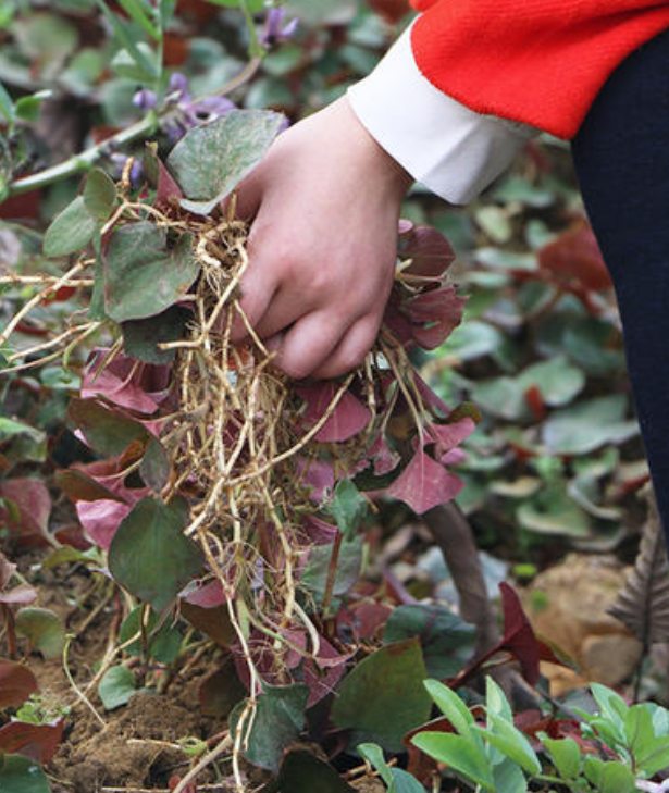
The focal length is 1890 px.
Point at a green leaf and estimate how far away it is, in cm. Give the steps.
Position in the image: (221, 156)
Edge pixels: (181, 202), (271, 112)
Span in the image = sqrt((271 - 181)**2 + (202 - 112)**2) = 127 px
Physical span ~ 4.6 cm
Depth = focal length * physical span / span in the image = 1890 * 4.6 / 127 = 68.5 cm
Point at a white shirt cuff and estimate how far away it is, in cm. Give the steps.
Position in the image: (433, 128)
Edge pixels: (361, 81), (498, 174)
Span in the image = sqrt((498 - 361)**2 + (174 - 81)**2) = 166 px
Physical span ~ 6.0 cm
Depth = focal length * physical span / span in the image = 1890 * 6.0 / 166 = 68.3 cm
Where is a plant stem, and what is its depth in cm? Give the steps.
Position in the image: (121, 137)
Edge pixels: (8, 196), (262, 54)
Span in the image = sqrt((262 - 8)**2 + (196 - 54)**2) = 291 px
Physical span ~ 14.5 cm
Depth = focal length * physical span / span in the image = 1890 * 14.5 / 291 = 94.2 cm
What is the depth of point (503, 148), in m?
0.689
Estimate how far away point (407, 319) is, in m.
0.737
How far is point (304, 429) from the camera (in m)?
0.713
